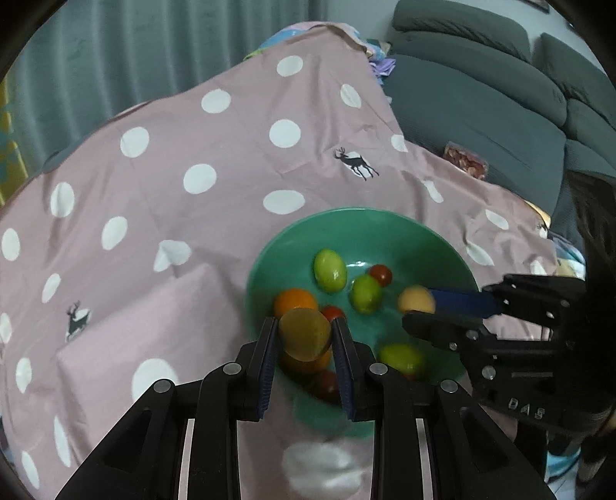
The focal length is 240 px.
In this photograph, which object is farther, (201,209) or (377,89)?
(377,89)

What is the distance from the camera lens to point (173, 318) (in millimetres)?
234

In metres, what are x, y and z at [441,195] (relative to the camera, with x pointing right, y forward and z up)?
(0.296, 0.445, 0.145)

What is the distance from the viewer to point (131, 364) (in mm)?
201

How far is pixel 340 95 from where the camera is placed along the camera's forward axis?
1.445 feet

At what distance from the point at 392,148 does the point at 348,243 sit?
0.394 meters

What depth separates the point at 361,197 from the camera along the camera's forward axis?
40.2 centimetres

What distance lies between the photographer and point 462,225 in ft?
1.216

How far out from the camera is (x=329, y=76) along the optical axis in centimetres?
42.0

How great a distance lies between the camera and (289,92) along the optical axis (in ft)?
1.427

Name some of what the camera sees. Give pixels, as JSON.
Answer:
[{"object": "grey sofa", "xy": [481, 96]}]

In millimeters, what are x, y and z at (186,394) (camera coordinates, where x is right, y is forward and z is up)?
(-41, 65, -46)

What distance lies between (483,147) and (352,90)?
36.4cm

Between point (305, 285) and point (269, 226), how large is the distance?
125 millimetres

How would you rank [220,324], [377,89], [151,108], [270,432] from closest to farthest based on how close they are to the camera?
[270,432], [220,324], [151,108], [377,89]

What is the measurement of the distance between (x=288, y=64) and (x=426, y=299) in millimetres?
580

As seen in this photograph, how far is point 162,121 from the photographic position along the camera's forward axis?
372 mm

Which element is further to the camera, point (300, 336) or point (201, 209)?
point (201, 209)
